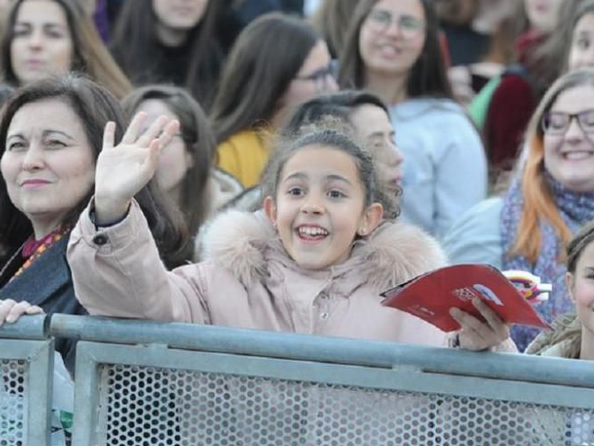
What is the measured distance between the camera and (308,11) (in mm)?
22088

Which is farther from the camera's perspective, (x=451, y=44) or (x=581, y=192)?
(x=451, y=44)

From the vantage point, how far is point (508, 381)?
7194mm

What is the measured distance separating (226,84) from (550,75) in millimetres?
2271

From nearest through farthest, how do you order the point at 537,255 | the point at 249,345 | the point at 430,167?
the point at 249,345 → the point at 537,255 → the point at 430,167

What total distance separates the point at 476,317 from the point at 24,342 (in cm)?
107

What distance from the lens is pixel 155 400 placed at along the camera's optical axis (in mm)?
7591

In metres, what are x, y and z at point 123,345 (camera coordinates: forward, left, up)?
(7.57, 0.41, -0.29)

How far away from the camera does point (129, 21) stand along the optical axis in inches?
679

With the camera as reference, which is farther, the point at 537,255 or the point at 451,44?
the point at 451,44

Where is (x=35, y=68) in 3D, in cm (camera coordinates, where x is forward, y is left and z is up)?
(1513, 124, 73)

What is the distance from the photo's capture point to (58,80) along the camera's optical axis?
387 inches

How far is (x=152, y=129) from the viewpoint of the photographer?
814 centimetres

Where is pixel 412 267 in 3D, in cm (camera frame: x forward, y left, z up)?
(903, -33, -13)

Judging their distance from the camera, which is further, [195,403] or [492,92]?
[492,92]

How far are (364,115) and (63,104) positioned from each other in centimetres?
257

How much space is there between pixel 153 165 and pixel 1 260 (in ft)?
7.20

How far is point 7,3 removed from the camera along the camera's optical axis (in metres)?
16.7

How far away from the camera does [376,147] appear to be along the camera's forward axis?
11.9 meters

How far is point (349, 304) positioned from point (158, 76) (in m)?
8.03

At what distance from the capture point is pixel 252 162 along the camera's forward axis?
46.1 feet

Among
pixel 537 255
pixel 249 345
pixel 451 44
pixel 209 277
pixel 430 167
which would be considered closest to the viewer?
pixel 249 345

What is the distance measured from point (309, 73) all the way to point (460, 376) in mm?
7231
